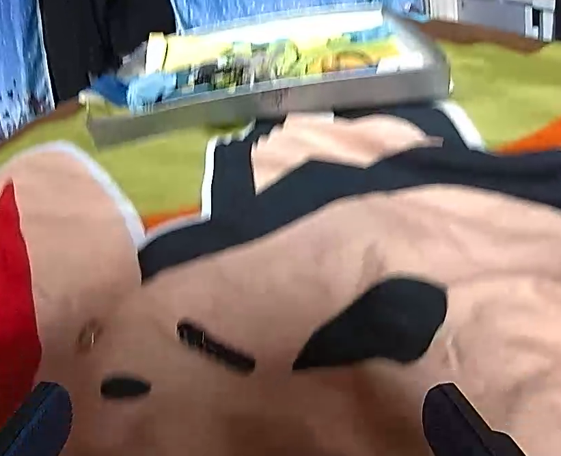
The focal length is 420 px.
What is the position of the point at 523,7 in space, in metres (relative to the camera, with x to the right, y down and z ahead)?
(0.503, -0.460, 0.668)

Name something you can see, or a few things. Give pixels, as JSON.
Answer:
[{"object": "ring", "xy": [88, 334]}]

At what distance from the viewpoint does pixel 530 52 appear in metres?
0.460

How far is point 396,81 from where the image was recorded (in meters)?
0.343

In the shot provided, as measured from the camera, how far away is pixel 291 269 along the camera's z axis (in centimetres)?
28.2

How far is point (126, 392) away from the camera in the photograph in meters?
0.199

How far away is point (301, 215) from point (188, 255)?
0.290ft

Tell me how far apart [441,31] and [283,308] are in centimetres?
48.1

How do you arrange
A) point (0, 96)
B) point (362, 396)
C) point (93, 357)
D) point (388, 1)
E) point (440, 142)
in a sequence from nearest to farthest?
1. point (362, 396)
2. point (93, 357)
3. point (440, 142)
4. point (388, 1)
5. point (0, 96)

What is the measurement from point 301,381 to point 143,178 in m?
0.223

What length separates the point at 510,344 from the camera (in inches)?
7.38

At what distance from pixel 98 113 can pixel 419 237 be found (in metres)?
0.310

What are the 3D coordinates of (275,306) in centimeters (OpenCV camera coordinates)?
(-0.3, 5.1, 26.7)

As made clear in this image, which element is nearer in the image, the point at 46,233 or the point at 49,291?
the point at 49,291

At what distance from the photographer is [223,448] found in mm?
169

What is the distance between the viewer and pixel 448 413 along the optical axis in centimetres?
9.1

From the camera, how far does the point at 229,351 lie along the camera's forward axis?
0.809 feet

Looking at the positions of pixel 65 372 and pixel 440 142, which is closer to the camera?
pixel 65 372
